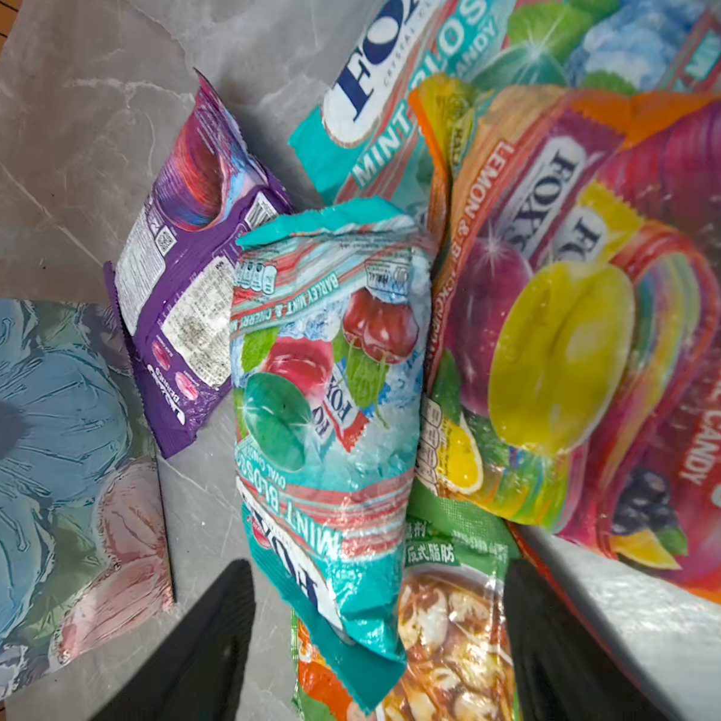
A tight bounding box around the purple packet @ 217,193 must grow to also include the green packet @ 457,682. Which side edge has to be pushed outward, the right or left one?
Right.
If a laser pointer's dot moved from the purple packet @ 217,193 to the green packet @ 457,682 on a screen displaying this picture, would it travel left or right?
Right.
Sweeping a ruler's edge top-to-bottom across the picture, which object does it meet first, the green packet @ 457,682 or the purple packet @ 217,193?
The purple packet.
